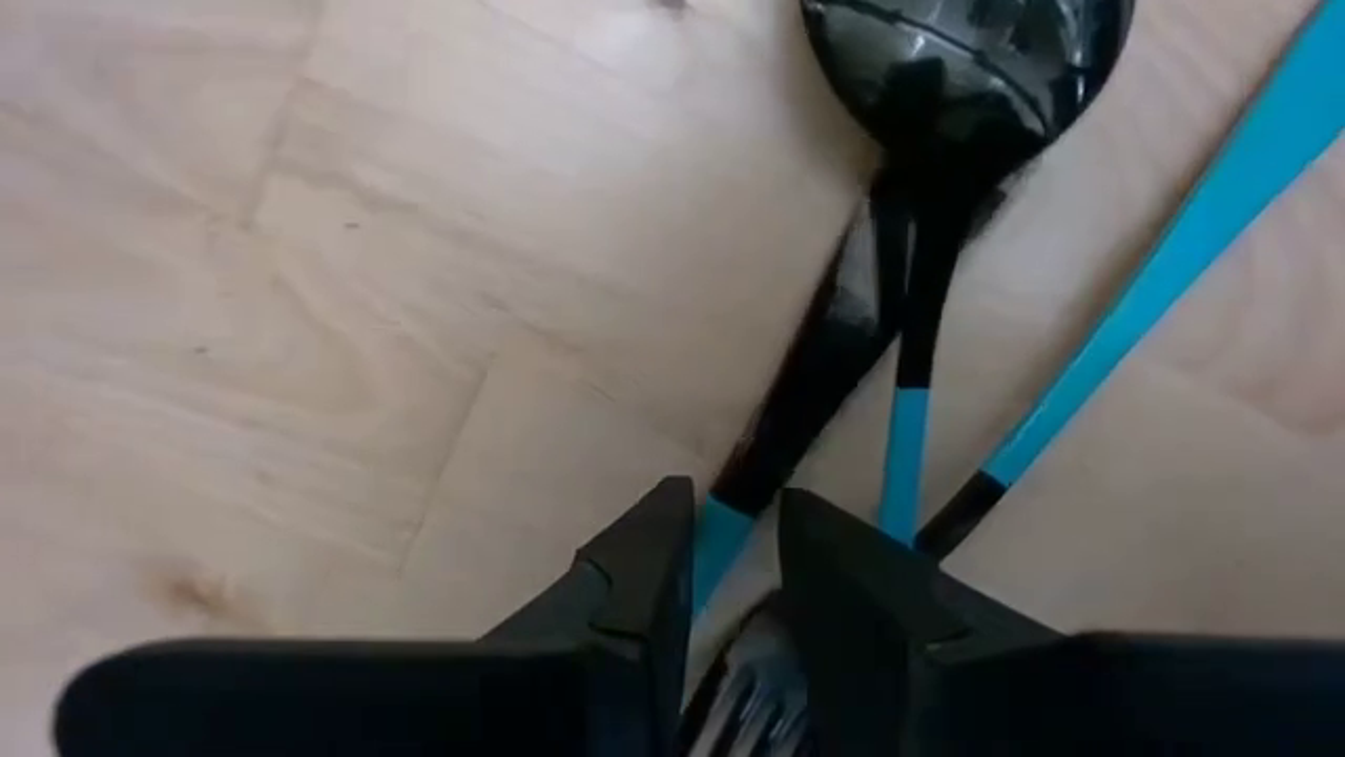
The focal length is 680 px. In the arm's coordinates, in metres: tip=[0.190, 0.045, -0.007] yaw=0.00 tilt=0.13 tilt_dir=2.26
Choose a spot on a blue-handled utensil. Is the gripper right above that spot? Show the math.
Blue-handled utensil: at (726, 528)
Spot straight below the gripper: (742, 489)
Error right in the picture ≈ -0.003 m
Error up in the picture ≈ -0.008 m
Picture right, in the arm's axes = (cos(yaw), sin(yaw)) = (cos(0.00), sin(0.00)) = (1.000, 0.000)
Picture up, in the arm's axes = (-sin(yaw), cos(yaw)) = (0.000, 1.000)
Move = error right · picture right + error up · picture up = -0.003 · (1.000, 0.000) + (-0.008) · (0.000, 1.000) = (-0.003, -0.008) m
Target = tip + move = (0.190, 0.045) + (-0.003, -0.008) = (0.187, 0.037) m
Length of the move = √((-0.003)² + (-0.008)²) = 0.009 m
Lined up (within 0.02 m)? 0.009 < 0.02, so yes
